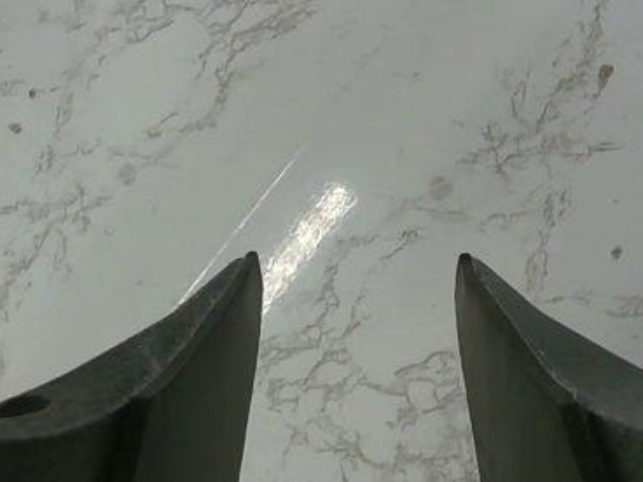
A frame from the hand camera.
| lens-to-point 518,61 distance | 14.3 in |
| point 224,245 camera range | 15.9 in |
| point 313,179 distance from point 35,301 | 7.6 in |
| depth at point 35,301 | 17.2 in |
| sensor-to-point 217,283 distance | 5.3 in |
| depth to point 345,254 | 15.0 in |
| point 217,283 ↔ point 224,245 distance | 10.7 in |
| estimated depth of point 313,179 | 15.4 in |
